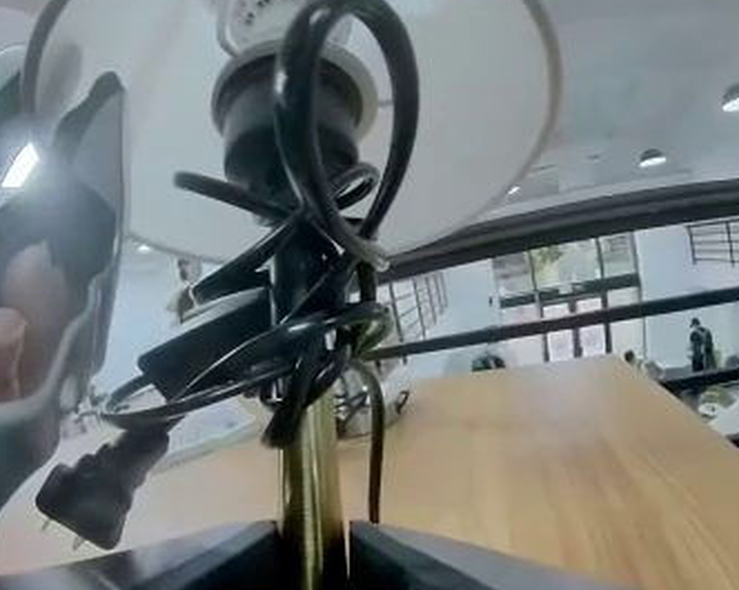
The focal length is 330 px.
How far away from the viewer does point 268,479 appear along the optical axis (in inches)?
13.28

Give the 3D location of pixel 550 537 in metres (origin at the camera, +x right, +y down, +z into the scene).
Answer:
(0.128, 0.153, 0.181)

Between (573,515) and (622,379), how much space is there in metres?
0.293

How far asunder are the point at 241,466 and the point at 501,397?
14.58 inches

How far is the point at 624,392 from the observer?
368 millimetres

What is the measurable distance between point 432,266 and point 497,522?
24.12 inches

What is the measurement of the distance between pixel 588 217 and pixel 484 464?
602 mm

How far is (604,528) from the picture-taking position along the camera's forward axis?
0.573 feet

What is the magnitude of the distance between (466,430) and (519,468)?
103 millimetres

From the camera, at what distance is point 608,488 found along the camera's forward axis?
0.213m

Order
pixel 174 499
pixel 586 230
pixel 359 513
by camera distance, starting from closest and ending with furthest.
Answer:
pixel 359 513 < pixel 174 499 < pixel 586 230

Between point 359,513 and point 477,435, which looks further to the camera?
point 477,435

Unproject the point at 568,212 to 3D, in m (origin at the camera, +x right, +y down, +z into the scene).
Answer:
(0.416, -0.180, 0.683)

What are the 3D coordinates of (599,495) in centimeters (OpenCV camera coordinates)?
(18.1, 14.1, 20.8)

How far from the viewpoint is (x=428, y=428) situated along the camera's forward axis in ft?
1.317

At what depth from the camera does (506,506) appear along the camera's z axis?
22.6cm

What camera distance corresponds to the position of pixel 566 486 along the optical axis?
0.231 meters

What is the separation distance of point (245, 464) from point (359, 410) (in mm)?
169

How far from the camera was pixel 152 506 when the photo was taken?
0.294 metres

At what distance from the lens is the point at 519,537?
0.188 metres

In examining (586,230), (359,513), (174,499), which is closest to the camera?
(359,513)

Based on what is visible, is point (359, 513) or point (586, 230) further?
point (586, 230)
